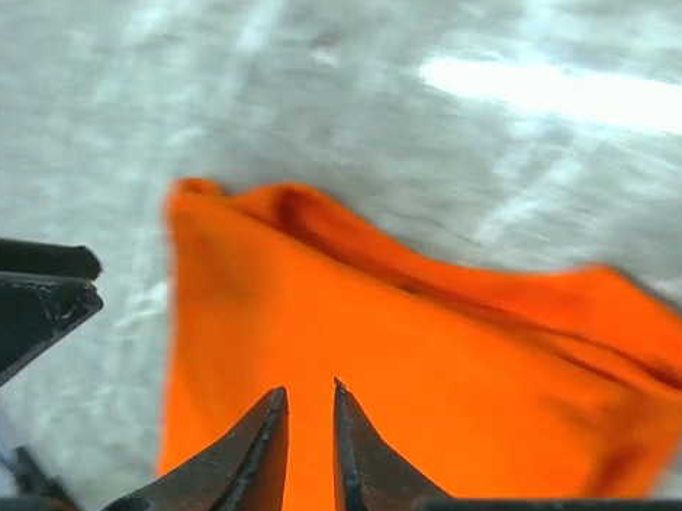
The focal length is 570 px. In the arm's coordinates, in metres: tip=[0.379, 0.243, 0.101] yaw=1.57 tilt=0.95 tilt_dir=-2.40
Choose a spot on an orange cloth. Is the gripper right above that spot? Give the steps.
Orange cloth: at (560, 385)
Going straight down, the gripper lands at: (454, 351)
Gap right in the picture ≈ 0.037 m
Gap up in the picture ≈ -0.004 m
Picture right, in the arm's axes = (cos(yaw), sin(yaw)) = (cos(1.57), sin(1.57)) = (0.001, 1.000)
Picture up, in the arm's axes = (-sin(yaw), cos(yaw)) = (-1.000, 0.001)
Move = gap right * picture right + gap up * picture up = 0.037 * (0.001, 1.000) + (-0.004) * (-1.000, 0.001) = (0.004, 0.037) m
Target = tip + move = (0.379, 0.243) + (0.004, 0.037) = (0.383, 0.280) m
Length of the move = sqrt(0.004^2 + 0.037^2) = 0.037 m
Lined up (within 0.02 m)? 0.037 >= 0.02, so no
